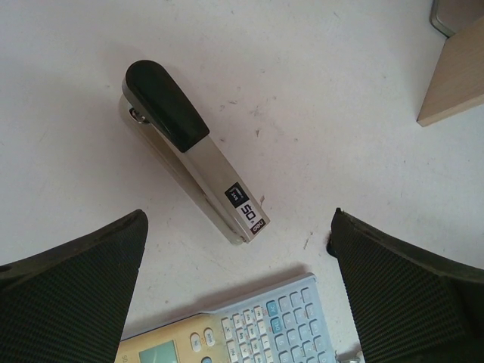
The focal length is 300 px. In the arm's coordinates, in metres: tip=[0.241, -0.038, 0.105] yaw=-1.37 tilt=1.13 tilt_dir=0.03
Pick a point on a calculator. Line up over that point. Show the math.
Calculator: at (274, 324)
Spot straight below the gripper: (198, 229)
Error right in the picture ≈ 0.058 m
Error up in the picture ≈ -0.073 m
Picture right, in the arm's axes = (cos(yaw), sin(yaw)) = (cos(-1.37), sin(-1.37)) = (0.199, -0.980)
Picture up, in the arm's axes = (-sin(yaw), cos(yaw)) = (0.980, 0.199)
Move = error right · picture right + error up · picture up = 0.058 · (0.199, -0.980) + (-0.073) · (0.980, 0.199) = (-0.060, -0.071) m
Goal = tip + move = (0.241, -0.038) + (-0.060, -0.071) = (0.181, -0.109) m
Length of the move = √((-0.060)² + (-0.071)²) = 0.093 m
Lined up already (within 0.02 m)? 0.093 ≥ 0.02, so no
